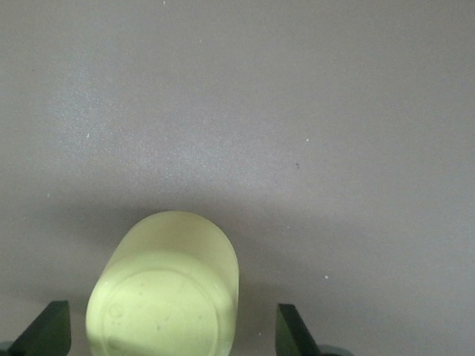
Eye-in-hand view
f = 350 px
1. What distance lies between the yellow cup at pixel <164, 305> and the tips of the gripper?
about 4.5 cm
